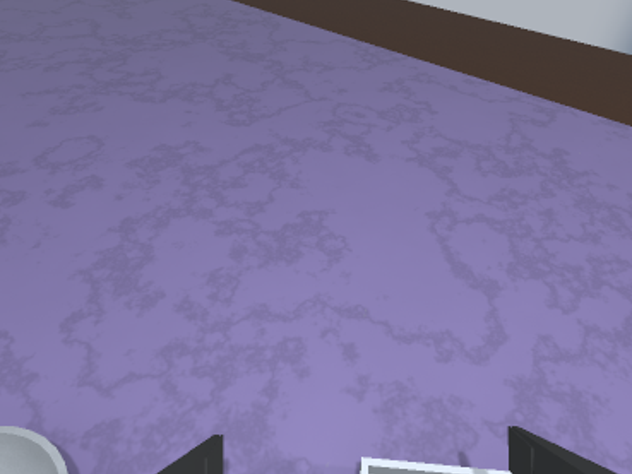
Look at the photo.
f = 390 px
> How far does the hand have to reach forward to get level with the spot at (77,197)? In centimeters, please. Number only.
18.8
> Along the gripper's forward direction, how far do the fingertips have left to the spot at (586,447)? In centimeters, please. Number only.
5.6
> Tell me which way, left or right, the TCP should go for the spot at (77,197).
left
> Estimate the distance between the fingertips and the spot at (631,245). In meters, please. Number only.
0.285
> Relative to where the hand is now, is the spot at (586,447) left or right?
right
